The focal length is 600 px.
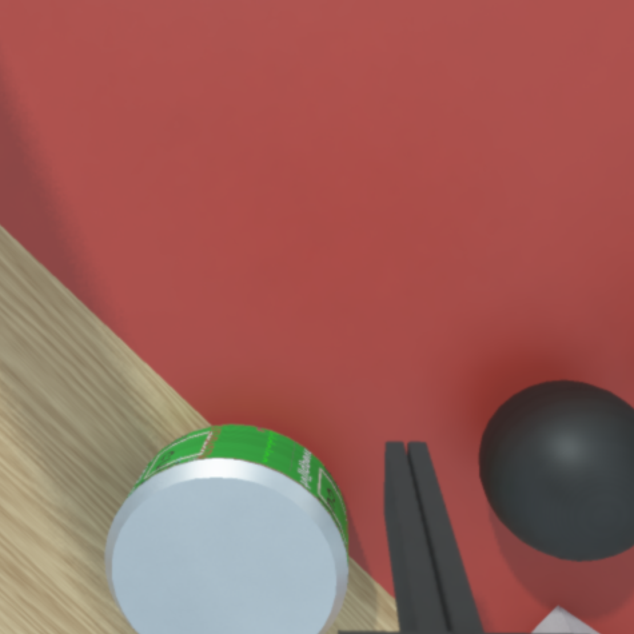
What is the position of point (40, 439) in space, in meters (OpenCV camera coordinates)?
(-0.108, 0.048, 0.235)

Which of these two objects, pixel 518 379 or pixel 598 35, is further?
pixel 518 379

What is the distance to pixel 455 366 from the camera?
220mm

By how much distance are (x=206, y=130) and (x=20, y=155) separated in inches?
2.60

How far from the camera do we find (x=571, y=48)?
0.190 metres

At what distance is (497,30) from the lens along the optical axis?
0.623 feet

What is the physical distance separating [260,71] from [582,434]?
0.152 m

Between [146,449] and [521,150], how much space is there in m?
0.177

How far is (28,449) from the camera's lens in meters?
0.236

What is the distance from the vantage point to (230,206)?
0.683 ft

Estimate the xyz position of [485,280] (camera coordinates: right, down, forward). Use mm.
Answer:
(60, -13, 211)

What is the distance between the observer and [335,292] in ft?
0.704

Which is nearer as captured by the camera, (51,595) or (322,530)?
(322,530)

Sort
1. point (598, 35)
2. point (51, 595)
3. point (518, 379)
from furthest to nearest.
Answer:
point (51, 595), point (518, 379), point (598, 35)

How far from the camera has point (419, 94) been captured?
196 mm

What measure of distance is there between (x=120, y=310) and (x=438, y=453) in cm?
13.1

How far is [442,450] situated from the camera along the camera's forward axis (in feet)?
0.751
